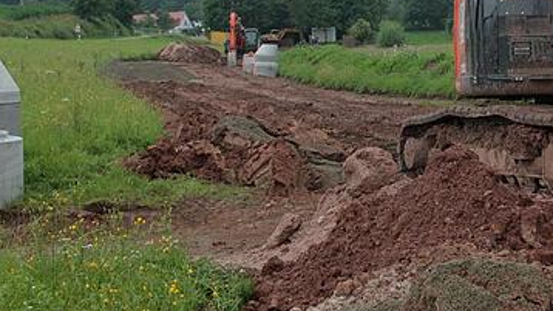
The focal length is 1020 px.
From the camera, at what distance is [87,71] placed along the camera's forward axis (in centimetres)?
3046

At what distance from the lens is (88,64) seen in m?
37.0

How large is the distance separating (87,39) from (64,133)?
6327 cm

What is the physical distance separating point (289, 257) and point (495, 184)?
1.47m

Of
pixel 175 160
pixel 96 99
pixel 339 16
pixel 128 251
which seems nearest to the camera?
pixel 128 251

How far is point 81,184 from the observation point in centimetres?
1079

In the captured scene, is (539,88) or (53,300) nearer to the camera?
(53,300)

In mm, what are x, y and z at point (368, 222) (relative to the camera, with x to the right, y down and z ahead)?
(602, 436, 6682)

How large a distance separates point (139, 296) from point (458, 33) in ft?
17.1

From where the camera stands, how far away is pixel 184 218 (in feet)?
31.7

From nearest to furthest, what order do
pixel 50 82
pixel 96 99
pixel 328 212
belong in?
pixel 328 212 → pixel 96 99 → pixel 50 82

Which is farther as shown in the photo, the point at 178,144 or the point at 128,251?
the point at 178,144

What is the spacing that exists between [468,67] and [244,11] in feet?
198

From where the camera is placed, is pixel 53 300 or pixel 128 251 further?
pixel 128 251

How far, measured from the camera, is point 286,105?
22240 millimetres

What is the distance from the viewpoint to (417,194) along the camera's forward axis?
6.66m

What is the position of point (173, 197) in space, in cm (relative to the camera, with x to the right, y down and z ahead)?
(-103, 42, 1052)

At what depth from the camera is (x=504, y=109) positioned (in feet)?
28.9

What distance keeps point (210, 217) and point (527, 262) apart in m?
5.19

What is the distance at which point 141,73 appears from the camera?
35.8 m

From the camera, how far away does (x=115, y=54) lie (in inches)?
1836

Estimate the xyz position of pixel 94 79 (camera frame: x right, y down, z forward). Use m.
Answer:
(-4.56, -1.93, 26.38)

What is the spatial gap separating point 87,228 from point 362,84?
20.1 m
